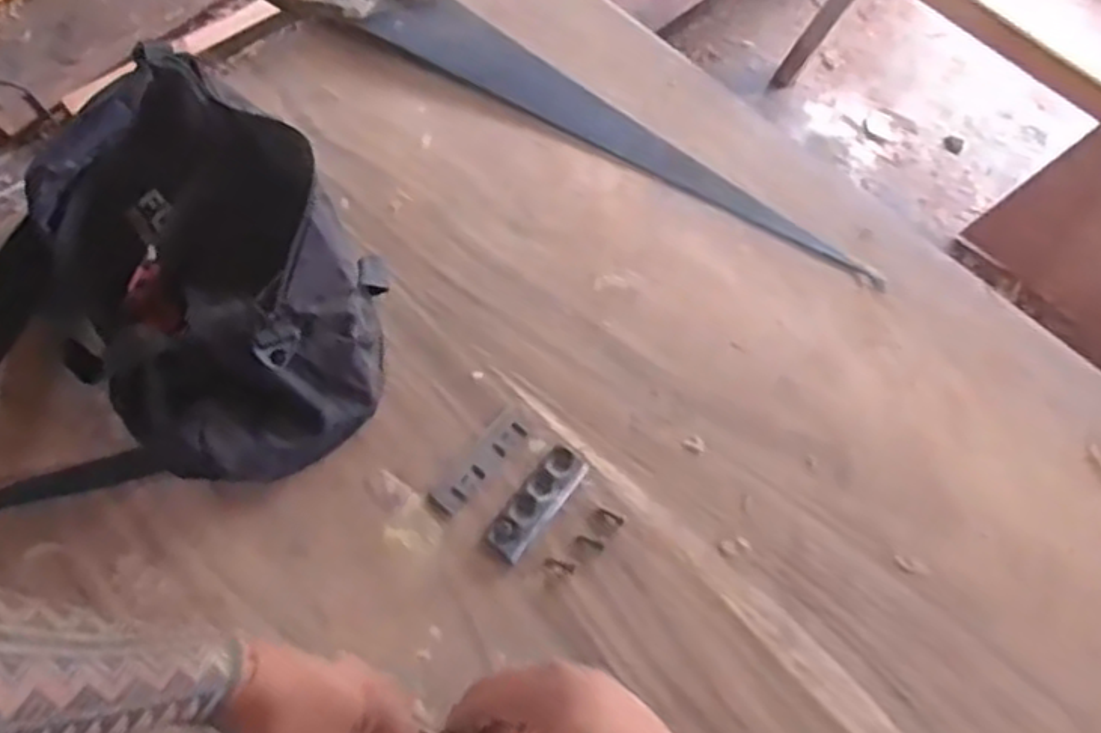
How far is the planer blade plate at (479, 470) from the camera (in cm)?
77.3
